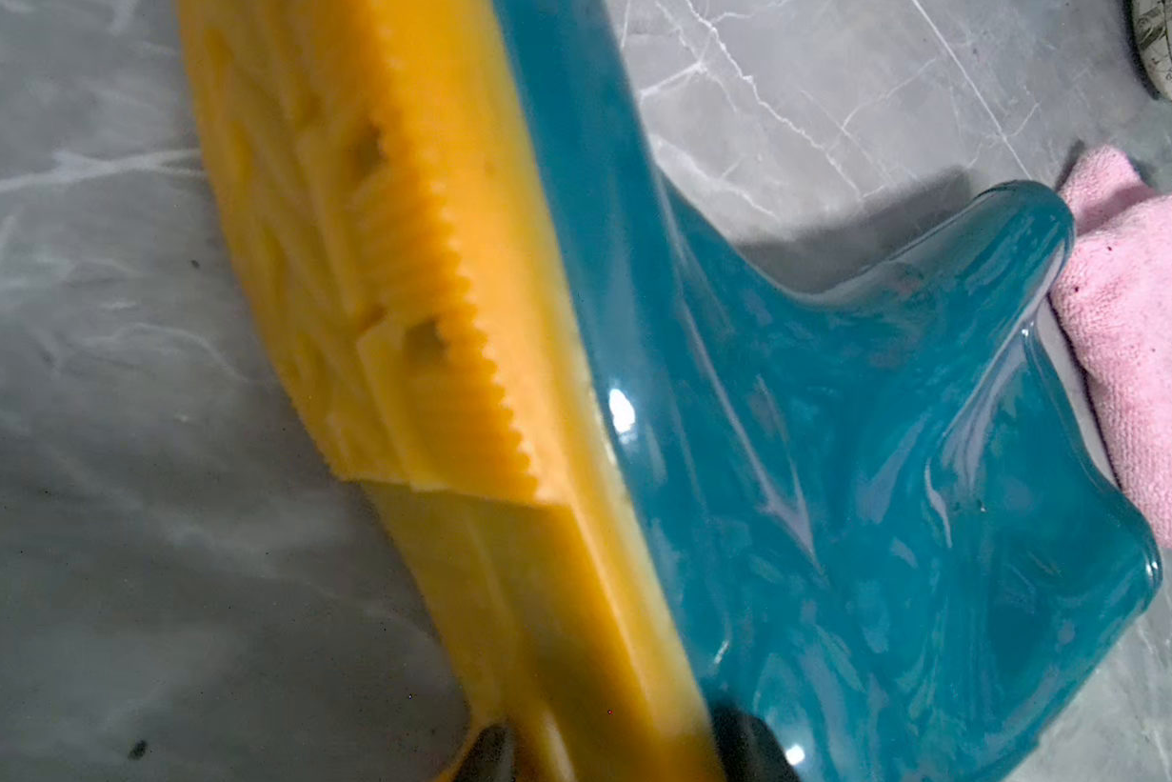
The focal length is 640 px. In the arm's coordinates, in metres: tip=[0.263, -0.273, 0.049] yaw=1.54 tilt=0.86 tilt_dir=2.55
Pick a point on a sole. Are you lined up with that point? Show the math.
Sole: pixel (581, 675)
Where the gripper would land if lowered straight down: (634, 749)
Error right in the image ≈ -0.016 m
Error up in the image ≈ 0.014 m
Image right, in the arm's axes = (cos(yaw), sin(yaw)) = (cos(1.54), sin(1.54)) = (0.031, 1.000)
Image up, in the arm's axes = (-sin(yaw), cos(yaw)) = (-1.000, 0.031)
Move = error right * image right + error up * image up = -0.016 * (0.031, 1.000) + 0.014 * (-1.000, 0.031) = (-0.014, -0.016) m
Goal = tip + move = (0.263, -0.273) + (-0.014, -0.016) = (0.249, -0.289) m
Distance to move = sqrt((-0.014)^2 + (-0.016)^2) = 0.021 m
Lined up (within 0.02 m)? 0.021 >= 0.02, so no
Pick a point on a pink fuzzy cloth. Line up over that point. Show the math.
Pink fuzzy cloth: pixel (1140, 290)
Where the gripper would land if lowered straight down: (634, 749)
Error right in the image ≈ 0.309 m
Error up in the image ≈ 0.140 m
Image right, in the arm's axes = (cos(yaw), sin(yaw)) = (cos(1.54), sin(1.54)) = (0.031, 1.000)
Image up, in the arm's axes = (-sin(yaw), cos(yaw)) = (-1.000, 0.031)
Move = error right * image right + error up * image up = 0.309 * (0.031, 1.000) + 0.140 * (-1.000, 0.031) = (-0.130, 0.313) m
Goal = tip + move = (0.263, -0.273) + (-0.130, 0.313) = (0.133, 0.040) m
Distance to move = sqrt((-0.130)^2 + 0.313^2) = 0.339 m
Lined up to begin with (within 0.02 m)? 0.339 >= 0.02, so no
